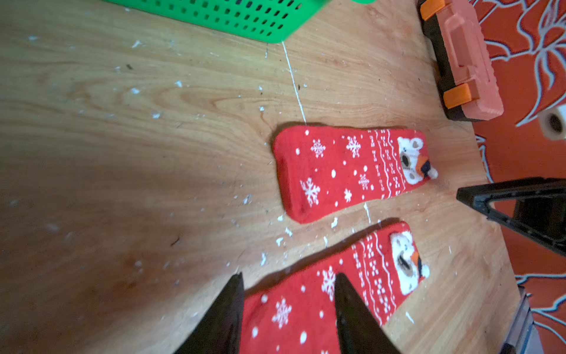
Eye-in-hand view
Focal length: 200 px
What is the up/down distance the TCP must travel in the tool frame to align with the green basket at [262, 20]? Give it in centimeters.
up by 11.6 centimeters
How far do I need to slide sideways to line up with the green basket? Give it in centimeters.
left by 1.8 centimeters
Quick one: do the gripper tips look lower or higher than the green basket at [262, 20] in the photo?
lower
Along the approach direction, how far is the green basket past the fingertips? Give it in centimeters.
about 11.9 centimeters
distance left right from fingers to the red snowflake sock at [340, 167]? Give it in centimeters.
right by 5.5 centimeters
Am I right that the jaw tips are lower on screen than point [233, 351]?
no
